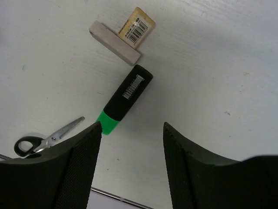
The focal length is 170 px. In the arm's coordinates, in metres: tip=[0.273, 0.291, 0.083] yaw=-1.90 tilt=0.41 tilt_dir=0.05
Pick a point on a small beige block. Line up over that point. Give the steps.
Small beige block: at (115, 43)
Going straight down, the gripper lands at: (143, 92)
Gap right in the image ~ -0.026 m
Gap up in the image ~ 0.061 m
Image right, in the arm's axes = (cos(yaw), sin(yaw)) = (cos(-1.90), sin(-1.90)) = (-0.323, -0.946)
Image up, in the arm's axes = (-sin(yaw), cos(yaw)) = (0.946, -0.323)
Move = gap right * image right + gap up * image up = -0.026 * (-0.323, -0.946) + 0.061 * (0.946, -0.323) = (0.066, 0.005) m
Goal = tip + move = (0.273, 0.291) + (0.066, 0.005) = (0.339, 0.296) m
Length of the move = sqrt(0.066**2 + 0.005**2) = 0.066 m
Lined up before the move (within 0.02 m)? 0.066 >= 0.02, so no
